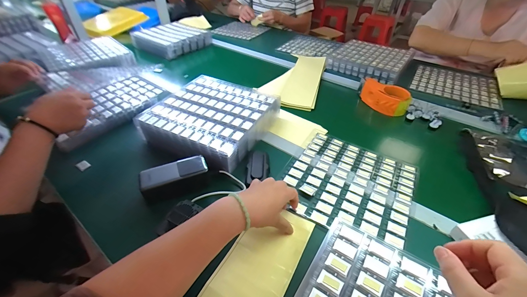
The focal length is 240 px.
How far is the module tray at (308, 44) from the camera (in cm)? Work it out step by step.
Edges: (276, 49), (341, 43)
Real size ≈ 31.4 cm
Apparent size = √((341 − 276)² + (49 − 43)²) = 65 px
Distance from the camera = focal length × real size / apparent size = 240 × 31.4 / 65 = 115.9 cm
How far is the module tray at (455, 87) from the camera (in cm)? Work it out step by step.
Edges: (410, 83), (501, 101)
Real size ≈ 33.6 cm
Apparent size = √((501 − 410)² + (101 − 83)²) = 93 px
Distance from the camera = focal length × real size / apparent size = 240 × 33.6 / 93 = 86.7 cm
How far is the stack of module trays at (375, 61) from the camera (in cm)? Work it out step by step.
Edges: (330, 54), (403, 68)
Real size ≈ 29.6 cm
Apparent size = √((403 − 330)² + (68 − 54)²) = 74 px
Distance from the camera = focal length × real size / apparent size = 240 × 29.6 / 74 = 96.0 cm
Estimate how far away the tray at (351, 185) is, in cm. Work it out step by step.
Edges: (285, 169), (410, 205)
Real size ≈ 28.2 cm
Apparent size = √((410 − 285)² + (205 − 169)²) = 130 px
Distance from the camera = focal length × real size / apparent size = 240 × 28.2 / 130 = 52.1 cm
